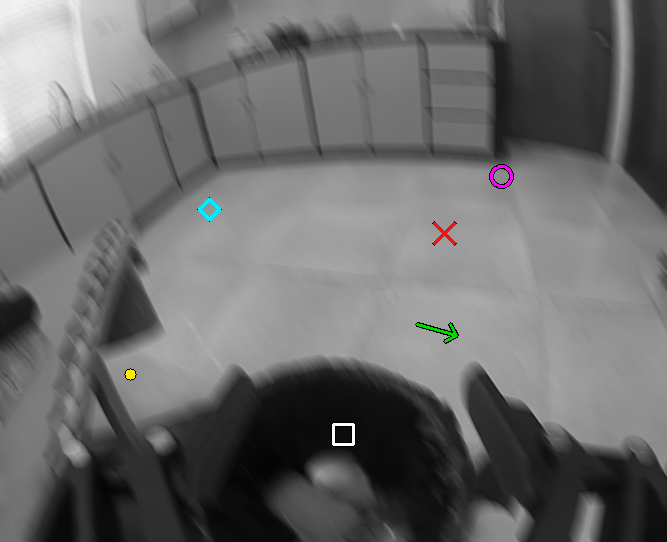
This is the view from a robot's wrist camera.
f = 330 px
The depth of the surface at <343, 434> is 16.9 in.
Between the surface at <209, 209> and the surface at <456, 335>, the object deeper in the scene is the surface at <209, 209>.
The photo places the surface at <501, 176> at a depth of 58.3 in.
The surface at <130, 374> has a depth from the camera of 33.3 in.
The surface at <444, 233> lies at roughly 45.1 in from the camera.
